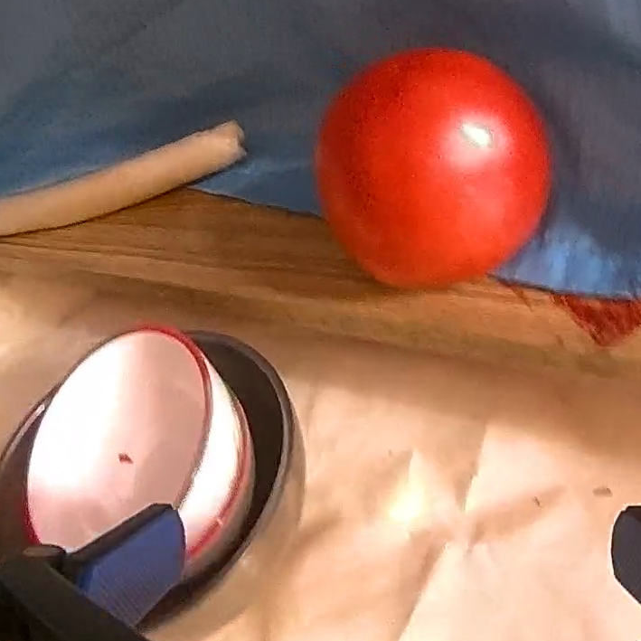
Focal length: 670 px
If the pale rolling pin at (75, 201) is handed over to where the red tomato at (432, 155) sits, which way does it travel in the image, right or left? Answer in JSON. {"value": "right"}
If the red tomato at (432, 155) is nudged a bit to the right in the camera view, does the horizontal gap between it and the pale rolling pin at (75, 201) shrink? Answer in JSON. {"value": "no"}
